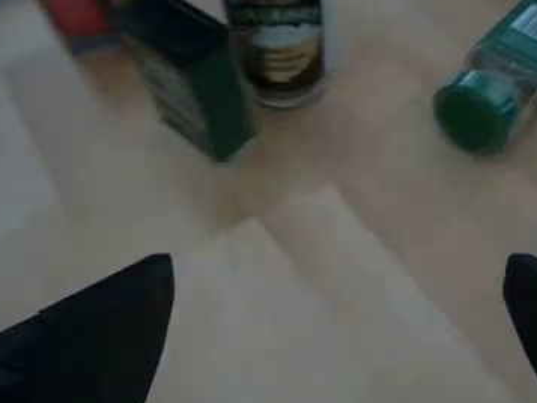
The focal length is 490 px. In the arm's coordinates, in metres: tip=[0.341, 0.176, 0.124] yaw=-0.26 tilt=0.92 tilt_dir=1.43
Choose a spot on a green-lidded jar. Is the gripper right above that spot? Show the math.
Green-lidded jar: pixel (521, 60)
Spot straight below the gripper: (357, 380)
Offset right in the image ≈ 0.094 m
Offset up in the image ≈ 0.145 m
Image right, in the arm's axes = (cos(yaw), sin(yaw)) = (cos(-0.26), sin(-0.26)) = (0.966, -0.257)
Image up, in the arm's axes = (-sin(yaw), cos(yaw)) = (0.257, 0.966)
Move = offset right * image right + offset up * image up = 0.094 * (0.966, -0.257) + 0.145 * (0.257, 0.966) = (0.128, 0.116) m
New position = tip + move = (0.341, 0.176) + (0.128, 0.116) = (0.469, 0.292) m
Length of the move = sqrt(0.128^2 + 0.116^2) = 0.173 m
Lined up (within 0.02 m)? 0.173 >= 0.02, so no
